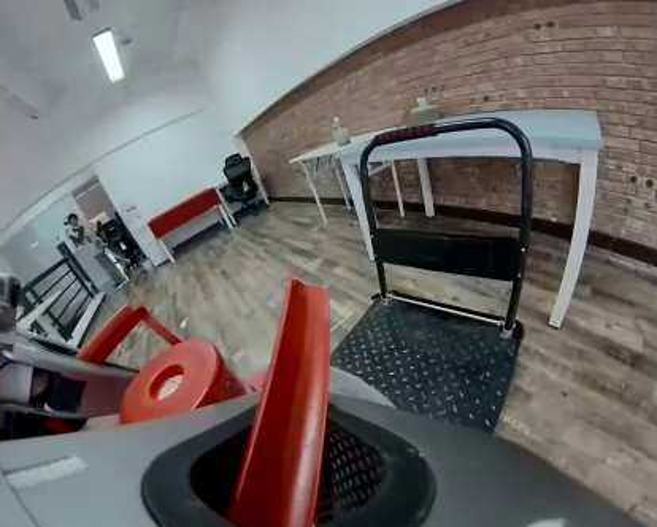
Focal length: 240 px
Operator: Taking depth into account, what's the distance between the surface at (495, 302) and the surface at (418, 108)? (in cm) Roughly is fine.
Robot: ~121 cm
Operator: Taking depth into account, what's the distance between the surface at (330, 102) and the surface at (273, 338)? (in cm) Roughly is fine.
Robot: ~216 cm
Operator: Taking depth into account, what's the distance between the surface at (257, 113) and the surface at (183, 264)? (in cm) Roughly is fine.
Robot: ~236 cm
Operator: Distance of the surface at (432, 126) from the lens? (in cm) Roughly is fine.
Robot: ~58 cm
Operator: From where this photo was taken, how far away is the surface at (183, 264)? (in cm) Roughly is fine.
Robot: ~297 cm
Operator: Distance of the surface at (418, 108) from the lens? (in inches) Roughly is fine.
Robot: ~53 in
